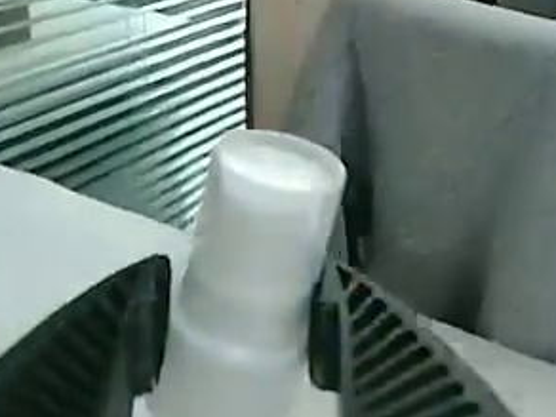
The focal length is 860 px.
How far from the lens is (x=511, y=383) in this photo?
19.74 inches

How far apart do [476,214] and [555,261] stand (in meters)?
0.054

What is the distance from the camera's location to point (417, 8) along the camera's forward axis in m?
0.505

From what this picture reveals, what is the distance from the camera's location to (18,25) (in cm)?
88.5

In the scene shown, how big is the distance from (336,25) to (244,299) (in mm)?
442

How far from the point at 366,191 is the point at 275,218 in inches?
18.37

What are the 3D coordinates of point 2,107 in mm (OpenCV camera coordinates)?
(-291, -107, 901)

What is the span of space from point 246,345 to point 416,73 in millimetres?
407

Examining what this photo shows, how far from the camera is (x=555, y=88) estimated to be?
454 mm

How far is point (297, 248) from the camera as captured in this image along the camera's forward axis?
125 mm

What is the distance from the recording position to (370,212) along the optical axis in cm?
58.8

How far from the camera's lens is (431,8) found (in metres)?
0.501

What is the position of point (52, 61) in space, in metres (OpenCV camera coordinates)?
(-0.248, -0.161, 0.934)

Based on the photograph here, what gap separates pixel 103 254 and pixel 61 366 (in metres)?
0.515

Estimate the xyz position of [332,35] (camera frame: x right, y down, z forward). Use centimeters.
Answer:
(3.5, -11.3, 55.1)

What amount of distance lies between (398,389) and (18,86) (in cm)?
87.5

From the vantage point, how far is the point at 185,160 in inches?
45.85

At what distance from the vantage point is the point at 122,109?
3.415 feet
